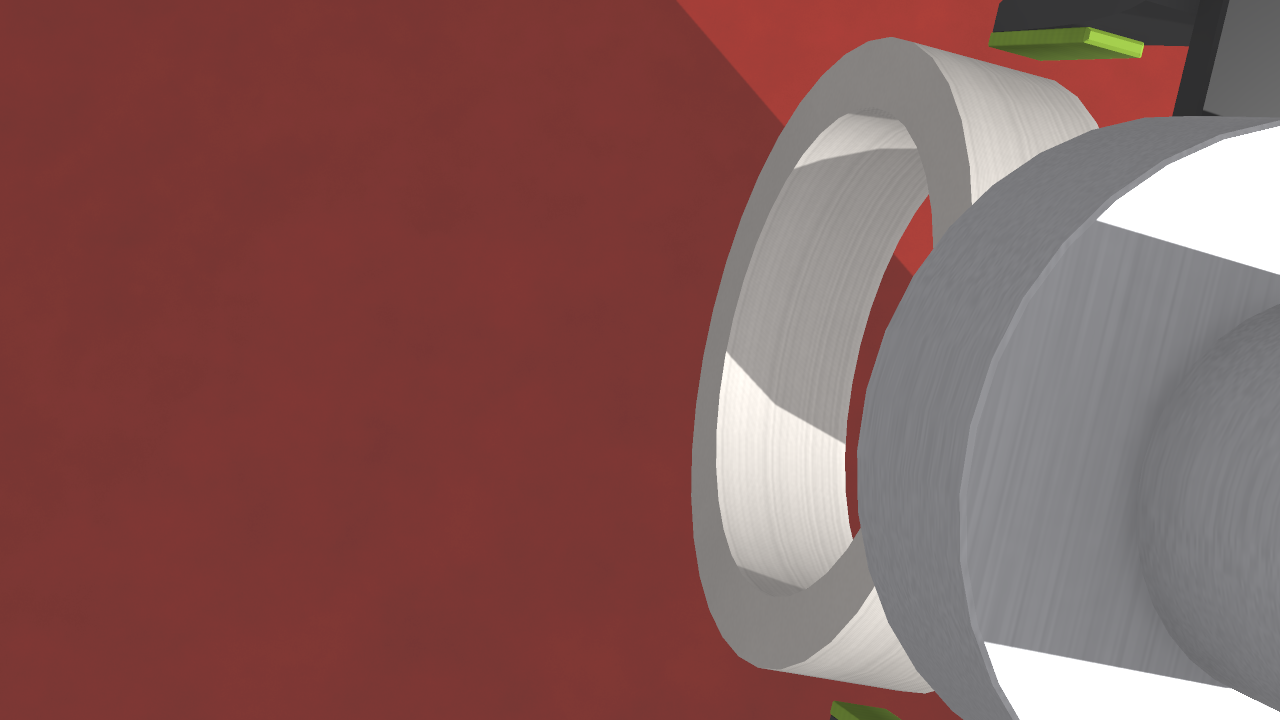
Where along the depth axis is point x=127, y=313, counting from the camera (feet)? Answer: 4.0 ft
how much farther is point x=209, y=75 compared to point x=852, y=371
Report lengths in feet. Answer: 2.9 ft
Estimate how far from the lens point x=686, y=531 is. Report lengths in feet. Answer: 3.9 ft
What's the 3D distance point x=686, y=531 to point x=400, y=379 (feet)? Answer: 0.6 ft
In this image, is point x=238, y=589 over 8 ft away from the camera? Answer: No
